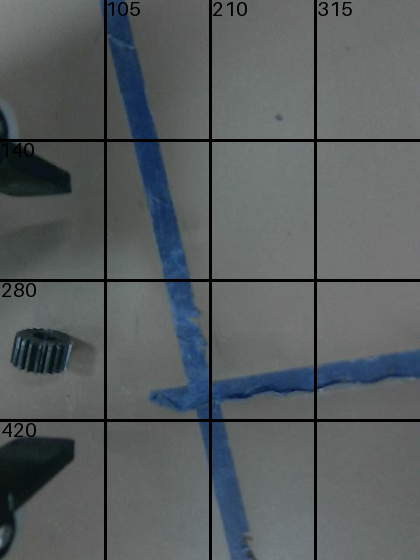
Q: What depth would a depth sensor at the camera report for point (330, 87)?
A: About 13.9 centimeters.
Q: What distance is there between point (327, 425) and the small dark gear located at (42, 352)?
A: About 11.2 centimeters.
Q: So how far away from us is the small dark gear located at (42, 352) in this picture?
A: About 16.0 centimeters.
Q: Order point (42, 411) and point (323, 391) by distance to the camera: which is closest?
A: Point (323, 391).
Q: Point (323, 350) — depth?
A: About 14.5 centimeters.
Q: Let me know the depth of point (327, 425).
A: About 14.6 centimeters.
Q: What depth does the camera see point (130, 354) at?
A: About 16.4 centimeters.
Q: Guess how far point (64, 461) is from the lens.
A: About 13.6 centimeters.
